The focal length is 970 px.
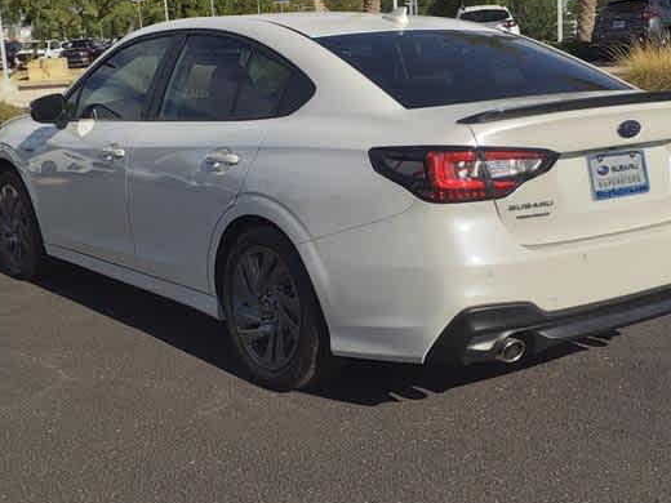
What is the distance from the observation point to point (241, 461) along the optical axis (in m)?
3.62

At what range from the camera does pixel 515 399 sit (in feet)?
13.2

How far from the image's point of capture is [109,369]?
15.5 ft

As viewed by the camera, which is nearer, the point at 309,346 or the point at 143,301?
the point at 309,346

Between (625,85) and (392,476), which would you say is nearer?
(392,476)

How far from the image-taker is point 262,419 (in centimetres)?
398

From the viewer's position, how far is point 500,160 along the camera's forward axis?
11.1 feet

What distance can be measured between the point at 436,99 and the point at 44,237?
124 inches

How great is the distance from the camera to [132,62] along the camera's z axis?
5.32m

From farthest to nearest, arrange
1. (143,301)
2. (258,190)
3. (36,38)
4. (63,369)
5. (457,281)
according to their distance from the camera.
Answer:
(36,38), (143,301), (63,369), (258,190), (457,281)

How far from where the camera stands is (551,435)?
12.0 ft

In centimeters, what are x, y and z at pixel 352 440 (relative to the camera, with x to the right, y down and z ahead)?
(7, 73, 373)

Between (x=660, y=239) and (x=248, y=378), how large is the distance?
6.29 feet

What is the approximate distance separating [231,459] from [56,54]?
60.9 m

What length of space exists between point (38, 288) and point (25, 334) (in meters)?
1.03

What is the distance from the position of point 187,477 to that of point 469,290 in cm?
121

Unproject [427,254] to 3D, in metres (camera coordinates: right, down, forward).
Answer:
(0.33, 0.01, 3.42)

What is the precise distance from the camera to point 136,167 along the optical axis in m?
4.86

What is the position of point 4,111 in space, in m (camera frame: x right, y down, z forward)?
(-5.03, -2.13, 14.82)

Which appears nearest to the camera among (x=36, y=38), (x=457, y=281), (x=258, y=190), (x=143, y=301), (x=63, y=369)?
(x=457, y=281)

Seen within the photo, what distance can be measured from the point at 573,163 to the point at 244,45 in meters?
1.74

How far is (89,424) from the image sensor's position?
407cm
